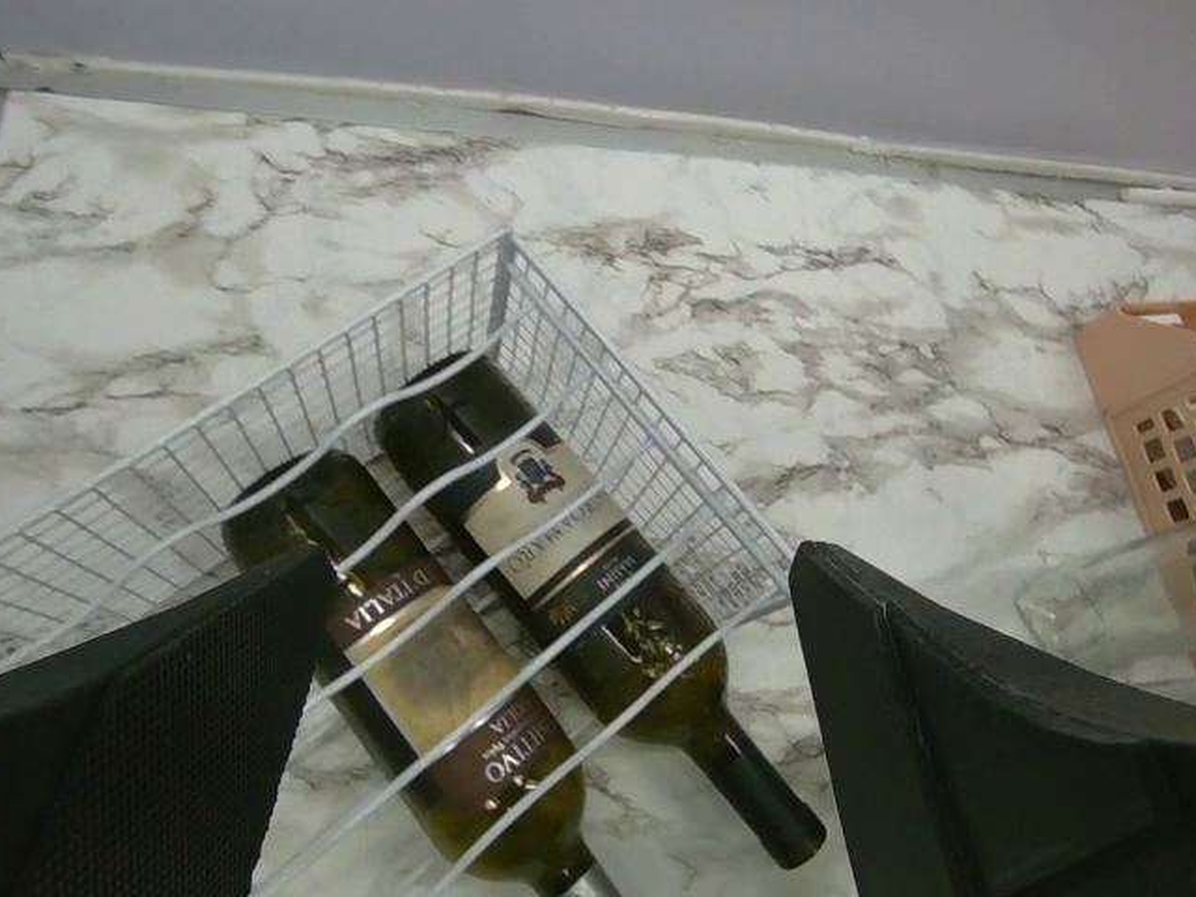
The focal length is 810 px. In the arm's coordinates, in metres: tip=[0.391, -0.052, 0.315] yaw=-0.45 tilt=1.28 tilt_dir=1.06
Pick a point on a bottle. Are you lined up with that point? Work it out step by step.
Bottle: pixel (451, 421)
Where the gripper would land if it went straight down: (485, 700)
Gap right in the image ≈ -0.023 m
Gap up in the image ≈ 0.126 m
Image right, in the arm's axes = (cos(yaw), sin(yaw)) = (cos(-0.45), sin(-0.45)) = (0.900, -0.435)
Image up, in the arm's axes = (-sin(yaw), cos(yaw)) = (0.435, 0.900)
Move = gap right × image right + gap up × image up = -0.023 × (0.900, -0.435) + 0.126 × (0.435, 0.900) = (0.034, 0.123) m
Target = tip + move = (0.391, -0.052) + (0.034, 0.123) = (0.425, 0.071) m
Length of the move = √(0.034² + 0.123²) = 0.128 m
Lined up (within 0.02 m)? 0.128 ≥ 0.02, so no
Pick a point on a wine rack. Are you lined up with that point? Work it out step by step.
Wine rack: pixel (116, 552)
Where the gripper would land if it went straight down: (485, 700)
Gap right in the image ≈ -0.188 m
Gap up in the image ≈ 0.079 m
Image right, in the arm's axes = (cos(yaw), sin(yaw)) = (cos(-0.45), sin(-0.45)) = (0.900, -0.435)
Image up, in the arm's axes = (-sin(yaw), cos(yaw)) = (0.435, 0.900)
Move = gap right × image right + gap up × image up = -0.188 × (0.900, -0.435) + 0.079 × (0.435, 0.900) = (-0.135, 0.153) m
Target = tip + move = (0.391, -0.052) + (-0.135, 0.153) = (0.256, 0.101) m
Length of the move = √((-0.135)² + 0.153²) = 0.204 m
Lined up (within 0.02 m)? 0.204 ≥ 0.02, so no
